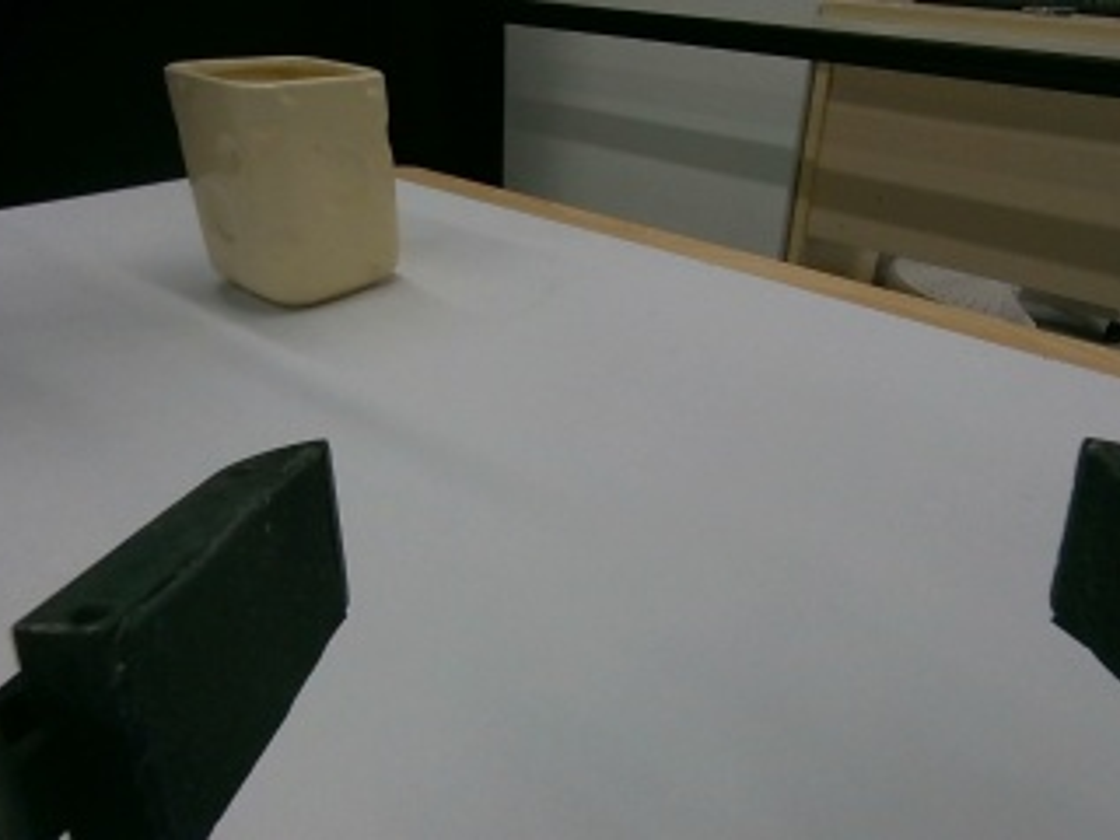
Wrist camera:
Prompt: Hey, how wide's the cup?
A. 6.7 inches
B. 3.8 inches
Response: B

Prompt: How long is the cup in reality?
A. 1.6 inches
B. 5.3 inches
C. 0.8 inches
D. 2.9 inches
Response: B

